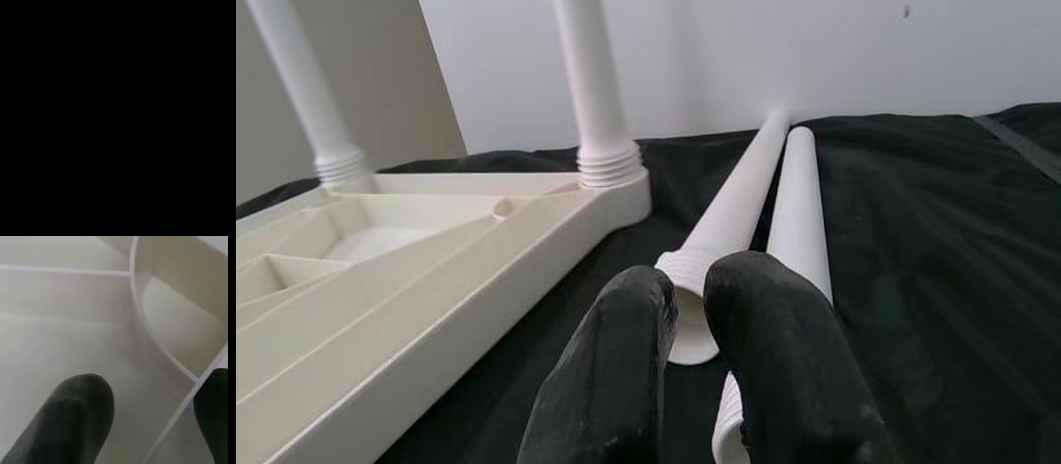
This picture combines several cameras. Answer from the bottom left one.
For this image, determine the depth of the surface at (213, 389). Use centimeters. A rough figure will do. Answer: 9cm
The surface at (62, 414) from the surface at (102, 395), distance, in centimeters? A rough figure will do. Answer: 2cm
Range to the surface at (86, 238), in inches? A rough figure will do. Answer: 6in
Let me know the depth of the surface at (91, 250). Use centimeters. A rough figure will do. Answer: 15cm
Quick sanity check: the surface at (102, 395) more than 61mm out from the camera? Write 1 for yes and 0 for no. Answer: 1
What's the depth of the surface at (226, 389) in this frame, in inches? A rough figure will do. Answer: 3in
